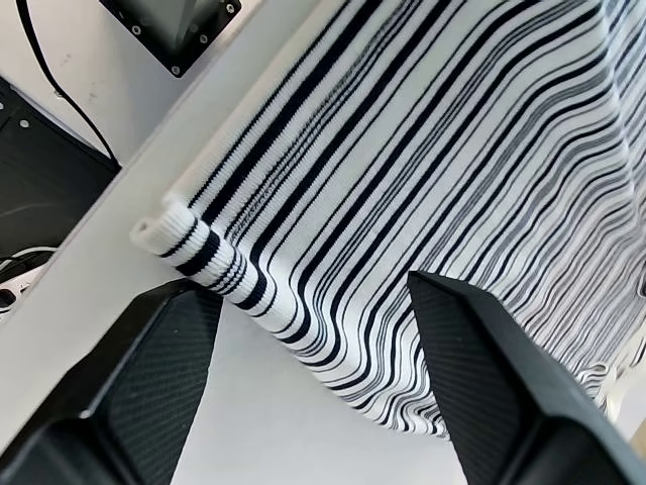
* **estimated depth of point (337, 305):** 11.8 cm.
* **distance from point (535, 250) to point (465, 264):** 4.5 cm.
* **farther-by point (535, 250) vs point (311, 265):** 5.0 cm.
* **range point (337, 305) to point (198, 291):** 5.6 cm.
* **Euclidean distance point (386, 191) to point (202, 91):** 6.5 cm.
* **measured depth of point (465, 264):** 14.2 cm.
